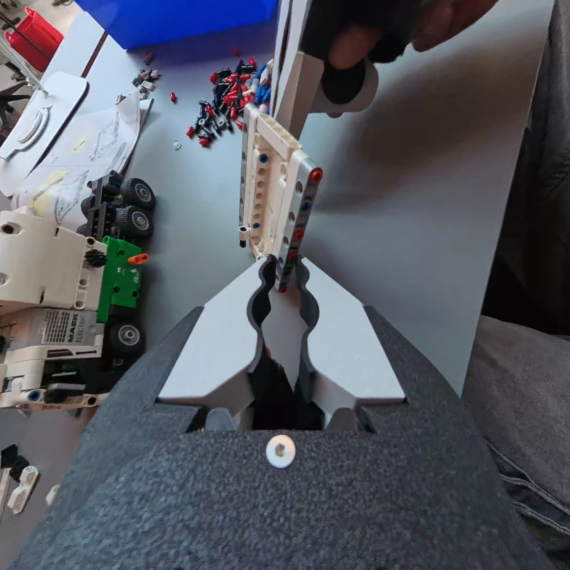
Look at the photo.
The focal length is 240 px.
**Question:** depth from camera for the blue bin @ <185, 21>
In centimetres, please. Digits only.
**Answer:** 29.0

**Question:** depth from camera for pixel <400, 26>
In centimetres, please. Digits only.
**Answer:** 12.4

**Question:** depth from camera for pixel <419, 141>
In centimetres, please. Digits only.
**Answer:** 16.6

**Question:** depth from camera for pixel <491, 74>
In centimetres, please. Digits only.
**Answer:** 15.9

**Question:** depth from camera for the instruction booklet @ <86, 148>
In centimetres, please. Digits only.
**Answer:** 32.5

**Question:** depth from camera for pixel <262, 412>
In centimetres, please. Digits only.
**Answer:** 15.8

